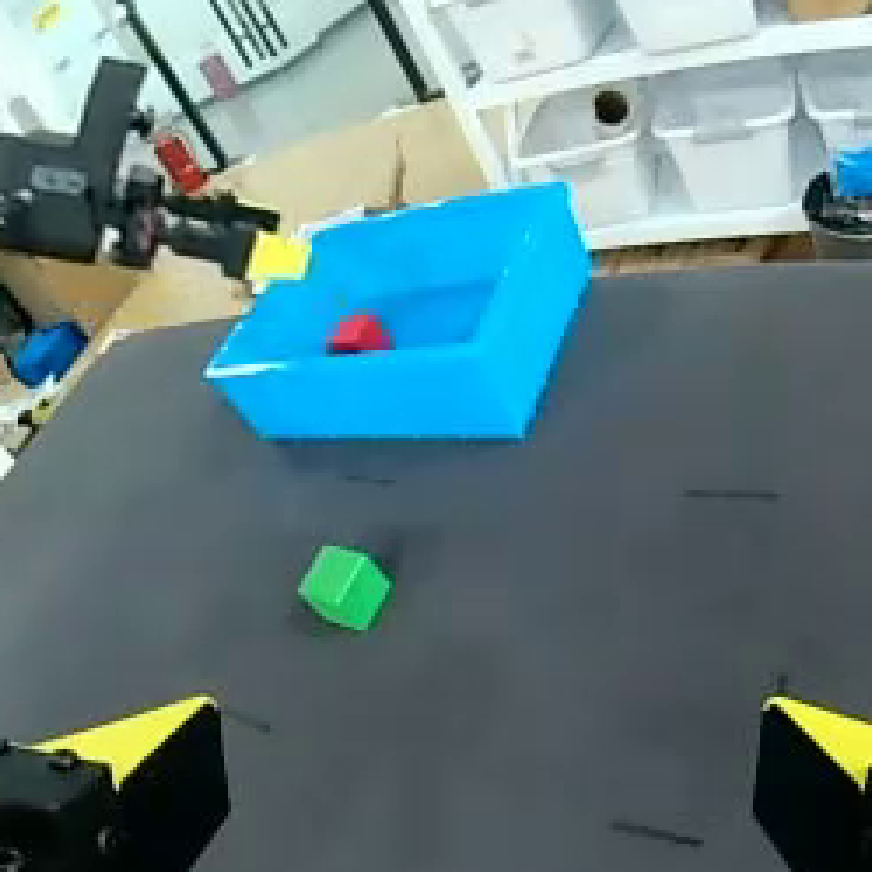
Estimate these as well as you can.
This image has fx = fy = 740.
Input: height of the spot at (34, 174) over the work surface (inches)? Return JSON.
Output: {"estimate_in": 10.0}
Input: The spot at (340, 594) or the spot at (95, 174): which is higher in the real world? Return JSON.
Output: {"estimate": "spot at (95, 174)"}
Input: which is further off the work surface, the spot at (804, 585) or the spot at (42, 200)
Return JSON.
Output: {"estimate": "spot at (42, 200)"}
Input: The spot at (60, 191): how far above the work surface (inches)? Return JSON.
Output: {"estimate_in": 9.4}
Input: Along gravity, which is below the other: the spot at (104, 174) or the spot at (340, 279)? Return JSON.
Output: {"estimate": "spot at (340, 279)"}
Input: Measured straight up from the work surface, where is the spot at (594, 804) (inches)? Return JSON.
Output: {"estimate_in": 0.0}
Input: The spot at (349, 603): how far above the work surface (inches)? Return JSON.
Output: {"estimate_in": 0.7}
